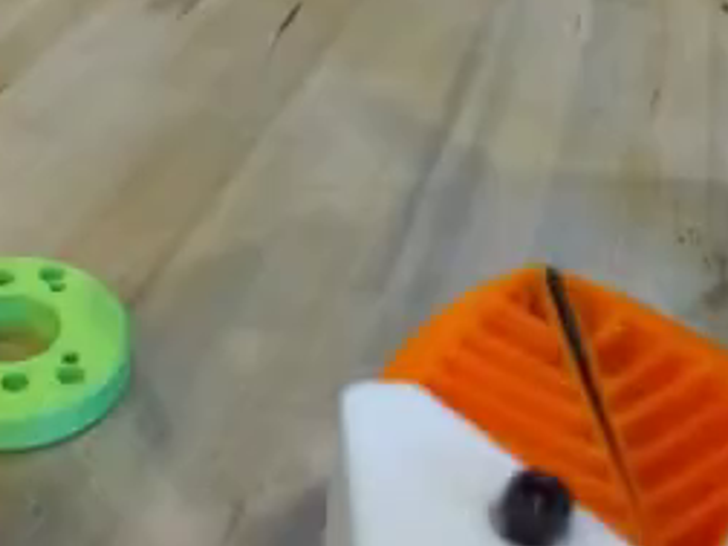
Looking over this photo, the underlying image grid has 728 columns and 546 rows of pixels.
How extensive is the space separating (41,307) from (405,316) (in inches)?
5.94

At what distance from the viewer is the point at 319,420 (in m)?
0.391

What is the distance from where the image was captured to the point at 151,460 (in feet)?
1.193

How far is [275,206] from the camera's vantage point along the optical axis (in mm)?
498

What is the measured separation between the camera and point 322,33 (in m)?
0.653

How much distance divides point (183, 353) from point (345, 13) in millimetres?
343

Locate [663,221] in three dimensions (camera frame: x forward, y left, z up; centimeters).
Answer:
(54.0, -14.9, 2.6)

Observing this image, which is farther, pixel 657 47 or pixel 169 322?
pixel 657 47

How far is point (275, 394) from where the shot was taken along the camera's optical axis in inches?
15.68

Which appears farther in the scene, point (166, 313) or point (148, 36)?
point (148, 36)

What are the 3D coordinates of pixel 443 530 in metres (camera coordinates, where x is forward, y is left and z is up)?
(0.107, -0.008, -0.026)

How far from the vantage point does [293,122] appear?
56.1 centimetres

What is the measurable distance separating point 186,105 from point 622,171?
0.236m

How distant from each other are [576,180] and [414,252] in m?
0.121

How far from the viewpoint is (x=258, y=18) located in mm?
655

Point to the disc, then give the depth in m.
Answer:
(7, 348), 0.389 m

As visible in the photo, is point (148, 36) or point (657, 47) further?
point (657, 47)

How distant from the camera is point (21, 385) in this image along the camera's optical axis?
0.359 metres
